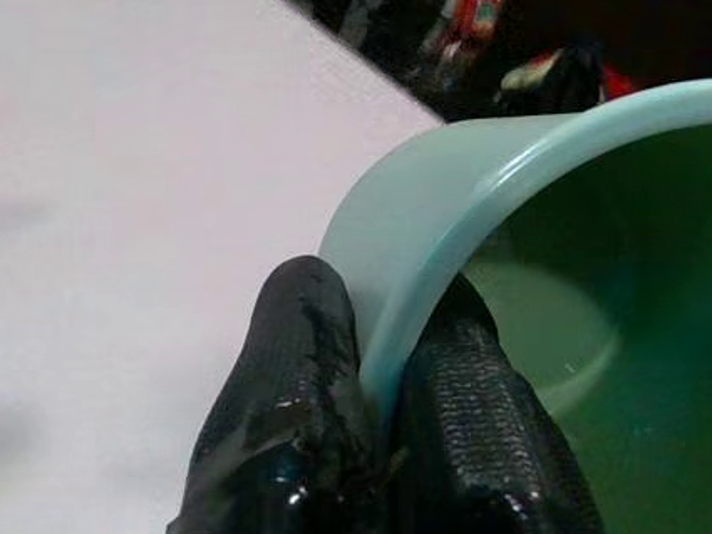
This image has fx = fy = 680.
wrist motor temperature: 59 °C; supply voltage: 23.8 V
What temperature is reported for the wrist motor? The reported wrist motor temperature is 59 °C.
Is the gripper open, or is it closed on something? The gripper is closed on the rim of an object.
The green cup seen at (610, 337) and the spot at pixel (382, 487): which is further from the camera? green cup seen at (610, 337)
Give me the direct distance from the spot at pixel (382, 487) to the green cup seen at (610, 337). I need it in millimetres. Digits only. 105
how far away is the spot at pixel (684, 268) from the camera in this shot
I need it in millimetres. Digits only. 144
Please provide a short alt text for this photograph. Two black gripper fingers hold the rim of a hollow object beside a pale surface.
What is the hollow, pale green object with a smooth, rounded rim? A cup or similar container
